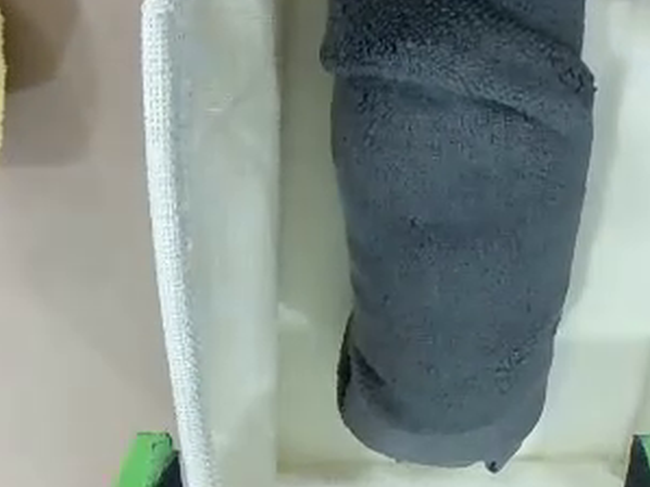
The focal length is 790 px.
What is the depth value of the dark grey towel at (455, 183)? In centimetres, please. Around 22.7 cm
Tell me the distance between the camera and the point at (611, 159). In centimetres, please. Around 30.1 cm
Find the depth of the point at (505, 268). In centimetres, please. Around 24.1 cm
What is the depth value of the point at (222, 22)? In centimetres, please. Around 21.4 cm
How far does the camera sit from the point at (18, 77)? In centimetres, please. Around 29.0 cm
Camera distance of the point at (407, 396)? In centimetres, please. Around 26.9 cm
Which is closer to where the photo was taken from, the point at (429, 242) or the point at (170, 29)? The point at (170, 29)
